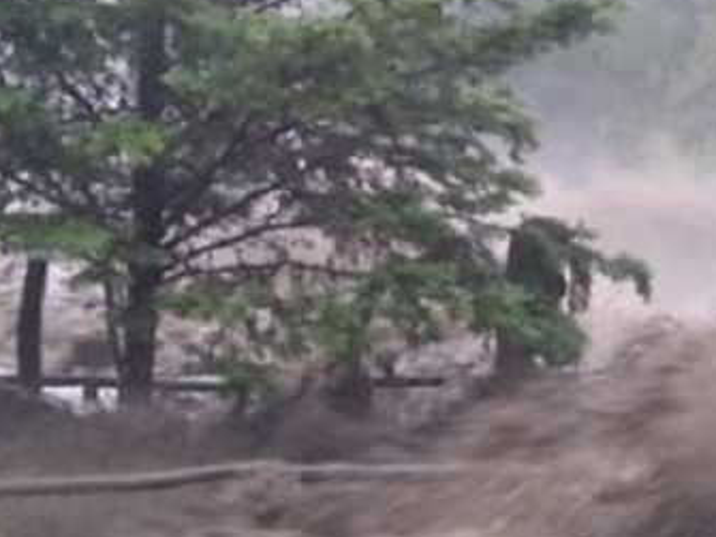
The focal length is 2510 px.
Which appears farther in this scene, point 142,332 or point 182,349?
point 182,349

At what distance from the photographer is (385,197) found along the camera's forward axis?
23.5 m

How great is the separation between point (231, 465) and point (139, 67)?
5785 mm

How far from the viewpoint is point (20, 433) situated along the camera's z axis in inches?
944

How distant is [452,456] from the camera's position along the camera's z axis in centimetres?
1925

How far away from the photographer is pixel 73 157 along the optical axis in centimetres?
2342

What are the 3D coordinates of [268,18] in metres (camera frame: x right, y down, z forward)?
(-0.78, -2.19, 22.21)

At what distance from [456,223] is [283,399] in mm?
2313

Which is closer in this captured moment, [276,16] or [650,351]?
[650,351]

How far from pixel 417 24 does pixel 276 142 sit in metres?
2.46

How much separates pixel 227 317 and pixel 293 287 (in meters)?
1.67

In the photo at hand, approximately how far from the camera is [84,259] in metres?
23.6

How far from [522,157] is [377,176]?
1792mm

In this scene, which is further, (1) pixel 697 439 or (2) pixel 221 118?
(2) pixel 221 118

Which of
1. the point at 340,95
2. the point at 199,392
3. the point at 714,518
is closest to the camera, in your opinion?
the point at 714,518

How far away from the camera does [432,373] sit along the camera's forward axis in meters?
25.1

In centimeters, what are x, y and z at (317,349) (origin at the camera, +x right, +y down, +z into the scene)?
(-37, 75, 2324)

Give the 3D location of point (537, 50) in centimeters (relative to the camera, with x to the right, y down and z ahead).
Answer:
(166, -203, 2331)

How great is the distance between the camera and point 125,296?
81.9 ft

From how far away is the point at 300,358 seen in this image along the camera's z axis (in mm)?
23273

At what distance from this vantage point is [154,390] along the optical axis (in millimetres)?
25914

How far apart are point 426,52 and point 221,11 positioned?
1.86 meters

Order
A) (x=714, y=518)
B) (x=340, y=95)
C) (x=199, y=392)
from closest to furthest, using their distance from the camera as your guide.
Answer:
(x=714, y=518) < (x=340, y=95) < (x=199, y=392)
